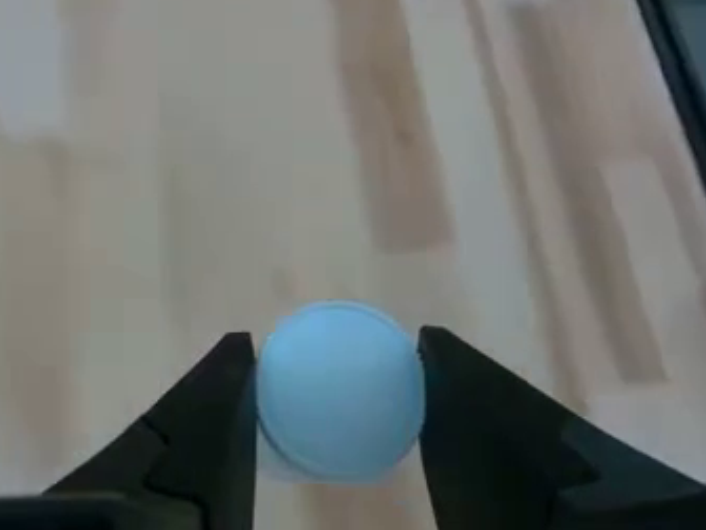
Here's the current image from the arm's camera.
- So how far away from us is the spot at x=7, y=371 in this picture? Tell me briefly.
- Looks like 263 millimetres.
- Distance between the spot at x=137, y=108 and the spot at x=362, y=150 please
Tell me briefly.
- 111 millimetres
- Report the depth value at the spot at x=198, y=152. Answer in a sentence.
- It's about 314 millimetres away.
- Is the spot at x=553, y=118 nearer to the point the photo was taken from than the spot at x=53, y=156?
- No.
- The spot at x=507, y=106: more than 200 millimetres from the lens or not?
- Yes.
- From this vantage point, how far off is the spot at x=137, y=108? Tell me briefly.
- Roughly 313 millimetres.
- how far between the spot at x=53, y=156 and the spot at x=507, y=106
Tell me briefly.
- ~230 millimetres
